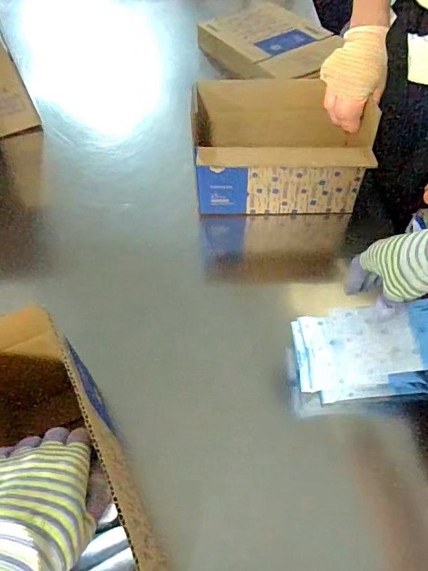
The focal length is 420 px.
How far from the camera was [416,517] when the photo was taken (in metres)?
0.600

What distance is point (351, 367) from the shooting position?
1.490ft

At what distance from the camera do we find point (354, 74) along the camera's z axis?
1.853 feet

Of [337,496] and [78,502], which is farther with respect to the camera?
[337,496]

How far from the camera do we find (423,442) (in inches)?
20.92

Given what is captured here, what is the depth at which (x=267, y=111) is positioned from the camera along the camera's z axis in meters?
0.634

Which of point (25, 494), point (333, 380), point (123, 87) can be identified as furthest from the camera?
point (123, 87)

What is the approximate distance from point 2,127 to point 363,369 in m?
0.759

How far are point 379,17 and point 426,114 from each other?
0.505 ft

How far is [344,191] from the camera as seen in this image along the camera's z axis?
2.057 feet

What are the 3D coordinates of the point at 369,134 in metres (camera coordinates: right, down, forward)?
(0.207, -0.201, 0.564)

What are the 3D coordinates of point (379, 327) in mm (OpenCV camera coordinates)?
(181, 46, 464)

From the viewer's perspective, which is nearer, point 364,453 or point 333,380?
point 333,380

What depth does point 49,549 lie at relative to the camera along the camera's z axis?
0.249 metres

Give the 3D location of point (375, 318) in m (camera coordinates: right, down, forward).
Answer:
(0.179, 0.037, 0.469)

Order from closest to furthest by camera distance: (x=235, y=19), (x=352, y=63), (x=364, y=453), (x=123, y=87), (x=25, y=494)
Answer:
(x=25, y=494) → (x=352, y=63) → (x=364, y=453) → (x=235, y=19) → (x=123, y=87)

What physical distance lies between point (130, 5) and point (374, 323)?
1.607m

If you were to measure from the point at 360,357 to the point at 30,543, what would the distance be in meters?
0.343

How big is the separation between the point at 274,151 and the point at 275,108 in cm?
8.5

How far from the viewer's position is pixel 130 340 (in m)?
1.230

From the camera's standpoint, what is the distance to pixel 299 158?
23.57 inches

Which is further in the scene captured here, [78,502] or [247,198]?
[247,198]

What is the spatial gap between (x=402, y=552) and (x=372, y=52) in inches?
27.03
